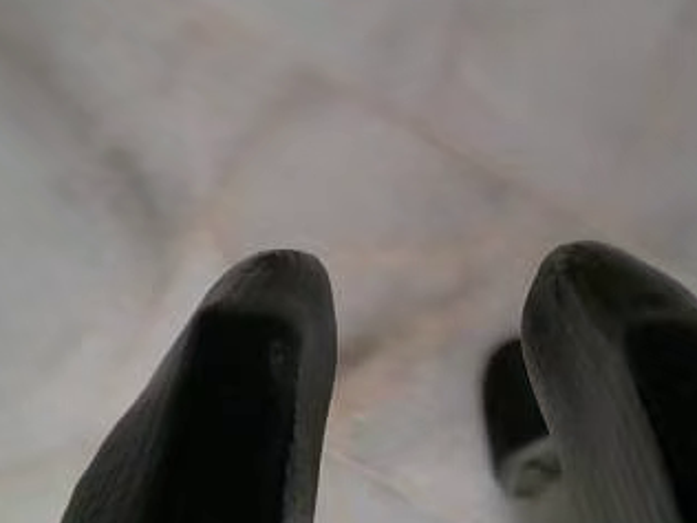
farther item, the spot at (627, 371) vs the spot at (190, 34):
the spot at (190, 34)
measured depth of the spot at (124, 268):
69.9 centimetres
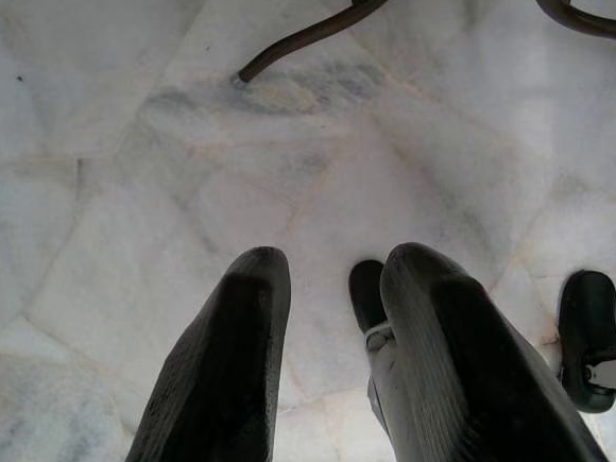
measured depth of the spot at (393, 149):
67.2 centimetres
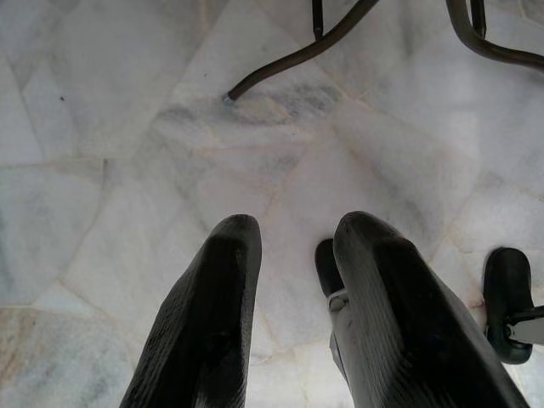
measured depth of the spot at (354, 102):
69.3 centimetres
